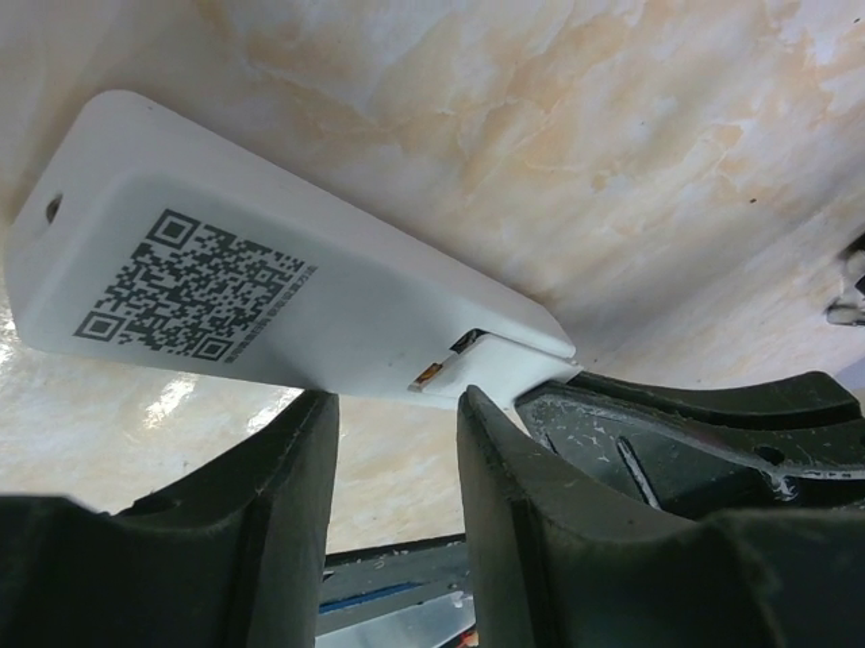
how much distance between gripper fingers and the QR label roughly 7.3 cm
